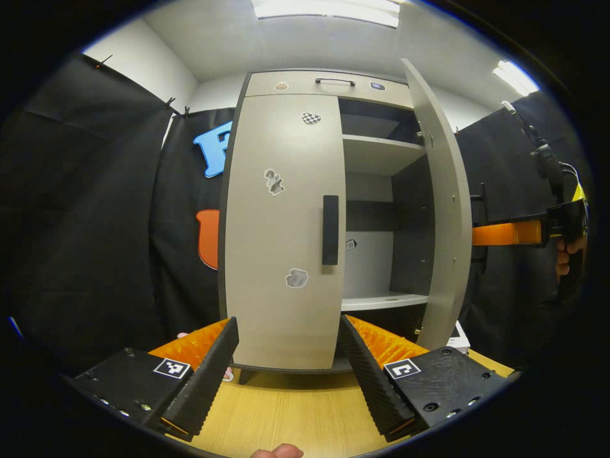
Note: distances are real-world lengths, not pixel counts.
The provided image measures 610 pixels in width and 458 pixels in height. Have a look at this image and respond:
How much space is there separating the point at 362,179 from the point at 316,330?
1.819 ft

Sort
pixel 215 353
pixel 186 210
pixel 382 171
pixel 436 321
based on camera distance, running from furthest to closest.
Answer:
pixel 186 210, pixel 382 171, pixel 436 321, pixel 215 353

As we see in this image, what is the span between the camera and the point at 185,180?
798mm

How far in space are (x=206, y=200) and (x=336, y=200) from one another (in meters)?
0.675

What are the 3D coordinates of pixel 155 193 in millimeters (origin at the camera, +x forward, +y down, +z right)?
(733, -187, -679)

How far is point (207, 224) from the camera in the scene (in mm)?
802

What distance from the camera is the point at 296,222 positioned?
38.8cm

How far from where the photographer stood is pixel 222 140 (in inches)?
32.24

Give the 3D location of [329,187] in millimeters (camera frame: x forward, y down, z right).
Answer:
(394, -92, 49)

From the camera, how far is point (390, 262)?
0.685 m

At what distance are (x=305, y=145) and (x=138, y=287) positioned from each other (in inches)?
34.42

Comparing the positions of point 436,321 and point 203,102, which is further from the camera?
point 203,102

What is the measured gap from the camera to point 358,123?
0.552 metres

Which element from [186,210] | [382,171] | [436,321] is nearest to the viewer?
[436,321]

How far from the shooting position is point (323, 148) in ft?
1.306

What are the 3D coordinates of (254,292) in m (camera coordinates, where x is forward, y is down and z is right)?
(0.381, 0.144, -0.101)

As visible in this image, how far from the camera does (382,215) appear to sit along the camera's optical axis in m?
0.677

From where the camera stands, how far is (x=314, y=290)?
384 mm

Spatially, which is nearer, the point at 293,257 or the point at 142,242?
the point at 293,257

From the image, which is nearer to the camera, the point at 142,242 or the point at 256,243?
the point at 256,243

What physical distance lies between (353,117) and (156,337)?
1.287 m

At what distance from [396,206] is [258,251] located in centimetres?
50.4

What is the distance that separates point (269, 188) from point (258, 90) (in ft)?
1.082
